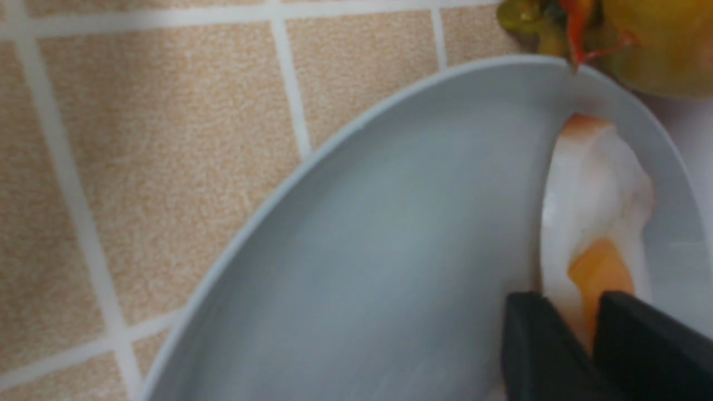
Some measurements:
**How far does the camera sit from the spot at (54, 313)?**
8 cm

**Find the distance between the spot at (78, 178) and the camera.**
8 cm

**how far away is the spot at (525, 353) from the camera in this shot**
9 cm

**What's the camera depth reading for the spot at (152, 283)?**
8 cm

**Distance between the spot at (54, 313) and the spot at (182, 319) please**
2 cm

**Judging from the image, how far is the spot at (78, 178) from the spot at (525, 319)?**
8 cm

**So is the spot at (182, 319) further from the camera than 3 cm, would you say?**
Yes

